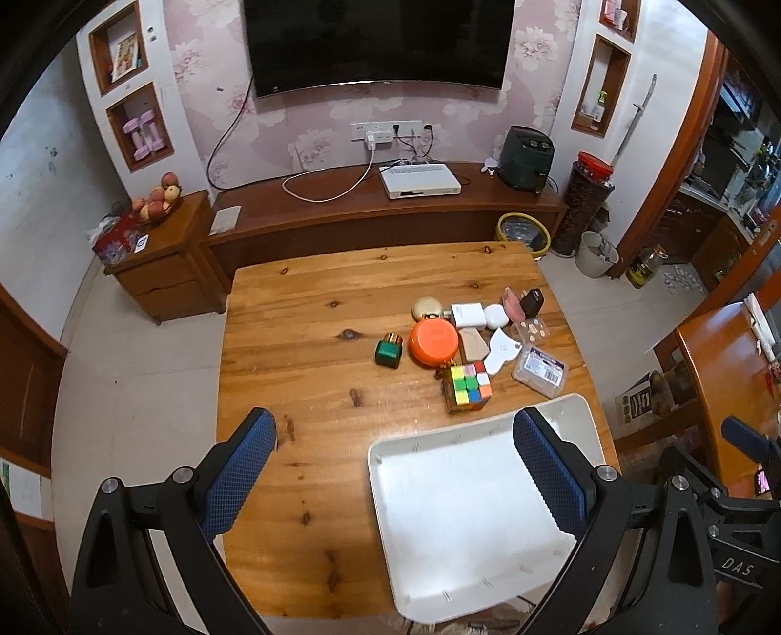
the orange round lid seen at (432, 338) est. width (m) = 0.075
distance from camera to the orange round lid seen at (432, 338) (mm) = 447
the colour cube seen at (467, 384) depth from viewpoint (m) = 0.396
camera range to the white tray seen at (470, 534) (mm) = 330
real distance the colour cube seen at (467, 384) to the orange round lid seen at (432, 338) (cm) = 9.1
